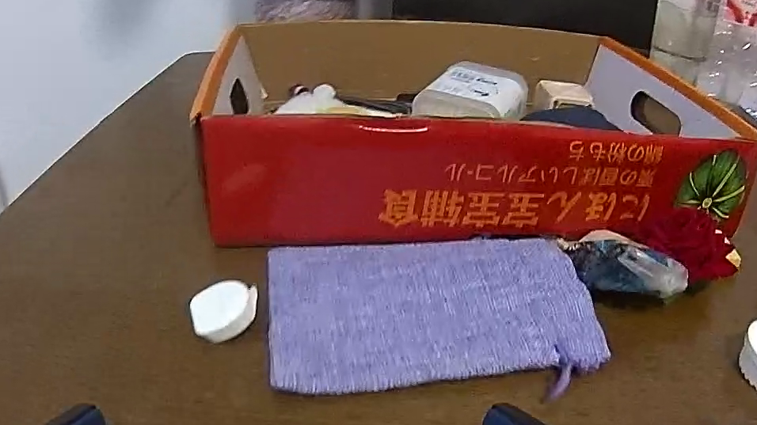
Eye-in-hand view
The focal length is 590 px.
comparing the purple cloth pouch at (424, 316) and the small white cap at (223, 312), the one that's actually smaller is the small white cap.
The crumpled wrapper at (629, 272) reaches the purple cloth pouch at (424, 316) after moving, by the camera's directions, 3.7 inches to the left, 0.7 inches down and 0.6 inches forward.
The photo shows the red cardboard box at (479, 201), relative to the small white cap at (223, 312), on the right.
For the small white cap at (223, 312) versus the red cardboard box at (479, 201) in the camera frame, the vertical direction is down.
